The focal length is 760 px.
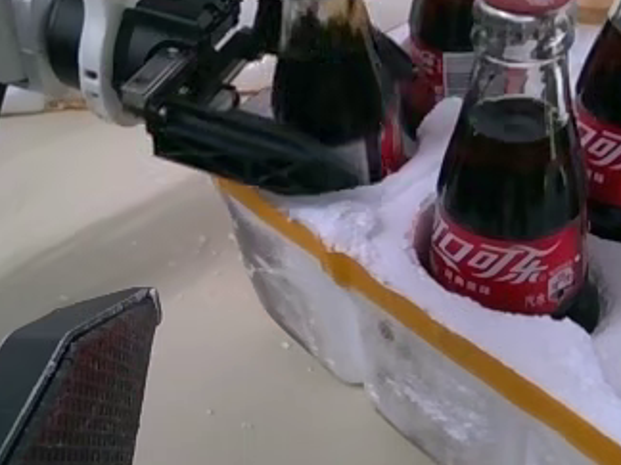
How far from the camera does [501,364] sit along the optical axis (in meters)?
0.222

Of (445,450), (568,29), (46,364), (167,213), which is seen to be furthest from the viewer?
(167,213)

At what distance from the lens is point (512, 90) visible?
218 mm

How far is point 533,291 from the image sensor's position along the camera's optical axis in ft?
0.818

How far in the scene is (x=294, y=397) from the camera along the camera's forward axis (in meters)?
0.338

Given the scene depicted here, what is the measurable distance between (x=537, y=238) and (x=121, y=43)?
17.1 centimetres

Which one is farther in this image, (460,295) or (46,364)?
(460,295)

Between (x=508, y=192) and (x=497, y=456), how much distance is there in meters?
0.094

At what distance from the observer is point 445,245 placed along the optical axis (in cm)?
25.7

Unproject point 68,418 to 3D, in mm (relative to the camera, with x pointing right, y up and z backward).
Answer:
(-23, -18, -70)

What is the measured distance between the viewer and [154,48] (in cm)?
29.3

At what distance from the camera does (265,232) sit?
298 mm

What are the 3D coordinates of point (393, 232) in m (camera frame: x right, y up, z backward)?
(0.030, 0.000, -0.274)

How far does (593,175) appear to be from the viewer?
11.18 inches

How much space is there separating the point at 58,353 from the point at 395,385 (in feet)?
0.745

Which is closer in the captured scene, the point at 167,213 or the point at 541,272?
the point at 541,272

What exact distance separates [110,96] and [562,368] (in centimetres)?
19.5

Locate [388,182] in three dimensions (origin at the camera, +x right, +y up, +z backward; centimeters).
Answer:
(3.0, 1.9, -29.5)

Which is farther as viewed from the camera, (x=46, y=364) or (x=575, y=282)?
(x=575, y=282)

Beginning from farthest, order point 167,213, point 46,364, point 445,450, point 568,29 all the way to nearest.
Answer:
point 167,213
point 445,450
point 568,29
point 46,364

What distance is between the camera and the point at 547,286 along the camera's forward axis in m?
0.250

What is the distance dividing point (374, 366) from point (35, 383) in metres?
0.232

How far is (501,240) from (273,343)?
0.155 metres
